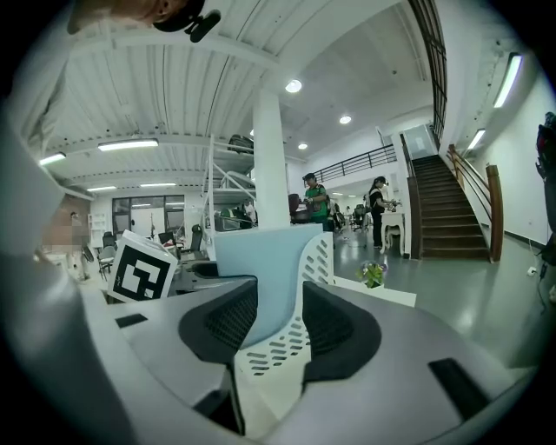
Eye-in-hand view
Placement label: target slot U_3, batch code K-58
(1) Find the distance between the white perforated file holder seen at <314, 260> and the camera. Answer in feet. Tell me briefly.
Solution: 0.9 ft, roughly.
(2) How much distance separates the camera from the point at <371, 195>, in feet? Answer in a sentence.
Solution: I'd estimate 8.8 ft.
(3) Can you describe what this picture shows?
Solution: A fisheye view past dark gripper fingers shows a white perforated holder and a light blue panel, with a black-and-white marker cube, a small potted plant, a few people and a staircase in a large white indoor space.
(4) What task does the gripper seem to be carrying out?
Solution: The gripper seems to be gripping or reaching for a white perforated holder with a light blue panel.
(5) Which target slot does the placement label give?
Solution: Slot U_3
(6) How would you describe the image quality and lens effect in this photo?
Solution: It is a wide fisheye view with dark corners, strong curved distortion and a slightly soft, indoor-lit look.
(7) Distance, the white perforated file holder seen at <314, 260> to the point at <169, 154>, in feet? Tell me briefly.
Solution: 12.9 ft or so.
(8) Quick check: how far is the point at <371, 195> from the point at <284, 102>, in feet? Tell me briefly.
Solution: Around 15.1 ft, point to point.
